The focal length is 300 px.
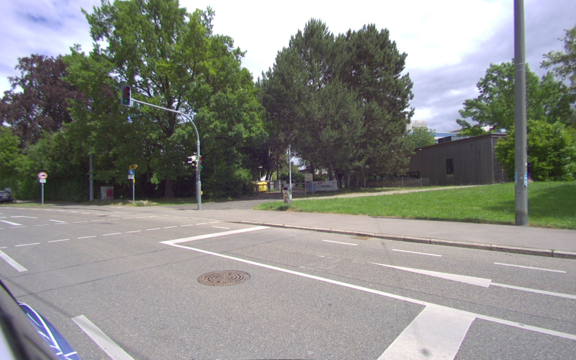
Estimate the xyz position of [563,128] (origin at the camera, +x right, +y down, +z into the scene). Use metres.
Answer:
(19.14, -3.34, 20.48)

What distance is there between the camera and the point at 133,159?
991 inches

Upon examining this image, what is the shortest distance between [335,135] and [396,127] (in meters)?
5.78

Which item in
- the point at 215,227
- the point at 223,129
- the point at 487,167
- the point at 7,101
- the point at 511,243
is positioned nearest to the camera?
the point at 511,243

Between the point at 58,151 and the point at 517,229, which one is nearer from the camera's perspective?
the point at 517,229

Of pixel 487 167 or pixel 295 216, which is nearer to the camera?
pixel 295 216

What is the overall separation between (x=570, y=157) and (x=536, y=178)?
2232 millimetres

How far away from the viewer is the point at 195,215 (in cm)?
1596

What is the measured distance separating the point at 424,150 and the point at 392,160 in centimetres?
955

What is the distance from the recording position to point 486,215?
1086cm

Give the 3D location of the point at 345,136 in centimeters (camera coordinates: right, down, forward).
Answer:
(511, -334, 2454)

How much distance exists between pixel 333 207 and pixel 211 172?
22.3m

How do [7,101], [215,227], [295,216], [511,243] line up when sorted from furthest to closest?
[7,101]
[295,216]
[215,227]
[511,243]

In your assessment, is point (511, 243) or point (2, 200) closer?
point (511, 243)

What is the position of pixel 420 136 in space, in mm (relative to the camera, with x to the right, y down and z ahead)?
(28172, -8570, 61780)

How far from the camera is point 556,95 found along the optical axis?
123ft

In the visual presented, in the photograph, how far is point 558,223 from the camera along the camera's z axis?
8762mm

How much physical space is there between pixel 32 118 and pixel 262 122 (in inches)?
1296

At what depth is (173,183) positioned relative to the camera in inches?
1224

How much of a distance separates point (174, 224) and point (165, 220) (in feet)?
9.01

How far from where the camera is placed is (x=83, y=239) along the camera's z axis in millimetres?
8730

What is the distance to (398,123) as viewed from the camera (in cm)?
2492

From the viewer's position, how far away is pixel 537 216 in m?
10.1
